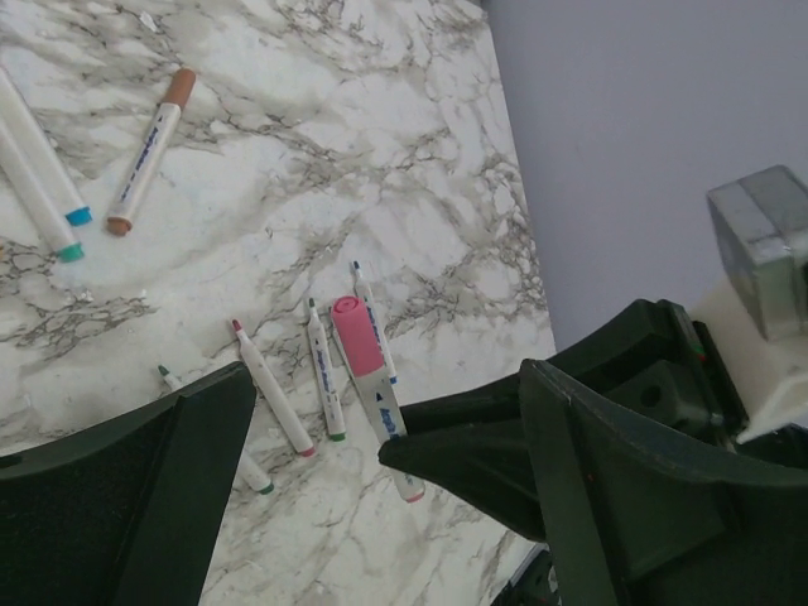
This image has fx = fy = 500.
After rotating the image 180 degrees, is the pink cap @ (x=349, y=312) on the right or left of the white pen barrel @ (x=54, y=227)?
Answer: left
Sweeping the pink cap @ (x=349, y=312) farther from the white pen barrel @ (x=54, y=227): fingers go on which side of the pink cap @ (x=349, y=312), right or left, in the camera view?
Answer: left
A shout from the camera bounces off each object. Which of the pink cap @ (x=349, y=312) or the white pen barrel @ (x=54, y=227) sends its echo back quicker?
Answer: the pink cap
